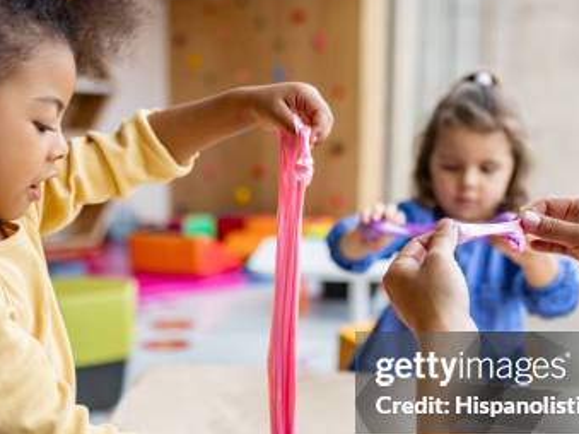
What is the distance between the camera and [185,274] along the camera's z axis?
189 inches

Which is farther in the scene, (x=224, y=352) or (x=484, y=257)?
(x=224, y=352)

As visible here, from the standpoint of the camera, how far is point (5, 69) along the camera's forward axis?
65 centimetres

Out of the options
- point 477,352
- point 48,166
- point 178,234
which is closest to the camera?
point 477,352

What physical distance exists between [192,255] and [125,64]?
3891 mm

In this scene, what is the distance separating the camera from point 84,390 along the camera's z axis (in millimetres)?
2358

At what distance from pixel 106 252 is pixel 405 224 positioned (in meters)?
4.91

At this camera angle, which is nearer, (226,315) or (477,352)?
(477,352)

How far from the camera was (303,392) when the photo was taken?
103 centimetres

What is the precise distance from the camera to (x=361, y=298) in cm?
277

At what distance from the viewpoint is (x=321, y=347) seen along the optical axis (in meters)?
3.20

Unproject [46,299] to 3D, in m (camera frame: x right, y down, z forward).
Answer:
(-0.25, 0.08, 0.75)

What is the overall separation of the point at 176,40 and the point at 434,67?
3.09 meters

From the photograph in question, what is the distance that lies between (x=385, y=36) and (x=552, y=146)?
2872 millimetres

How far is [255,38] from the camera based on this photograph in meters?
6.08

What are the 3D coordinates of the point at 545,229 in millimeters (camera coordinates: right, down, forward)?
(253, 13, 755)

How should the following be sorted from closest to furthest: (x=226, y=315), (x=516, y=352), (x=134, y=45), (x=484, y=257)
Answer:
(x=134, y=45) → (x=516, y=352) → (x=484, y=257) → (x=226, y=315)

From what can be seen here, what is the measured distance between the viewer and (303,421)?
36.8 inches

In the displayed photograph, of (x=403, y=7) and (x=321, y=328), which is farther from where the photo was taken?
(x=403, y=7)

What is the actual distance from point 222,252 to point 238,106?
4.11 meters

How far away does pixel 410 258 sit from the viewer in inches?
22.1

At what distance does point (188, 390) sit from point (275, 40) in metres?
5.21

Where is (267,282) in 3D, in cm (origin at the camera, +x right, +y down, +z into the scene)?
(-14, 42, 477)
